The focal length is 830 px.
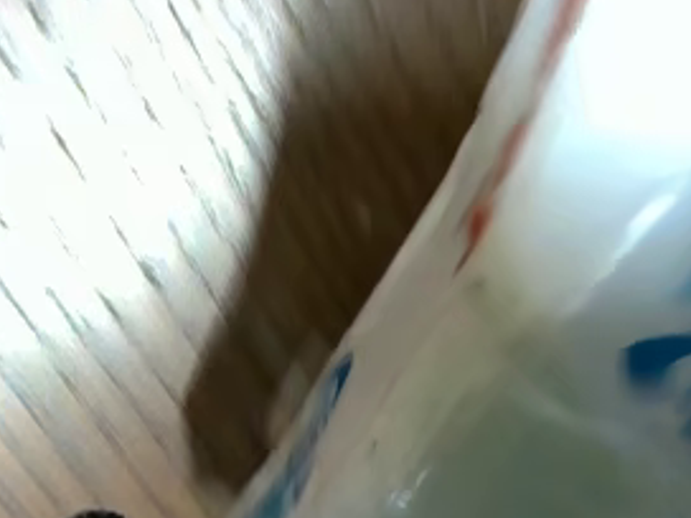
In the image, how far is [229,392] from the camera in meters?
0.106

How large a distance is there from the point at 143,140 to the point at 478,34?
0.038 meters

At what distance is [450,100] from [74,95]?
4.0cm

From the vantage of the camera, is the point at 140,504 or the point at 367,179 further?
the point at 140,504

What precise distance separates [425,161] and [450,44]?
0.013 m

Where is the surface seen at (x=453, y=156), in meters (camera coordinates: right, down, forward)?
(0.011, -0.011, 0.086)

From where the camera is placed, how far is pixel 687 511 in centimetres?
6.4

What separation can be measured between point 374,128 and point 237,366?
0.036m

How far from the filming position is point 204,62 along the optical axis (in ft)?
0.285

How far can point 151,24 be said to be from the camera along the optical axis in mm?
86

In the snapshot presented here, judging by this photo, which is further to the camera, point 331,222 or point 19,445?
point 19,445

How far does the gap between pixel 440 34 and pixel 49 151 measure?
4.5cm

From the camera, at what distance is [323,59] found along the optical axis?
0.084 meters

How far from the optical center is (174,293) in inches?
3.95

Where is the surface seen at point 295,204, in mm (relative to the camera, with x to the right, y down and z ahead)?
(-5, -6, 92)

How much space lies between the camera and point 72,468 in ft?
0.381

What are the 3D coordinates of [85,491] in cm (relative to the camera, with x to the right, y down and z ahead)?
(-3.6, 3.2, 11.8)

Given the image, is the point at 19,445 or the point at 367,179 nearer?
the point at 367,179

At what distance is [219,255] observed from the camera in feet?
0.318

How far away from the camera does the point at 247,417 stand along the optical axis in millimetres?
107

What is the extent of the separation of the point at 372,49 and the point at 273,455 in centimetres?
5.3
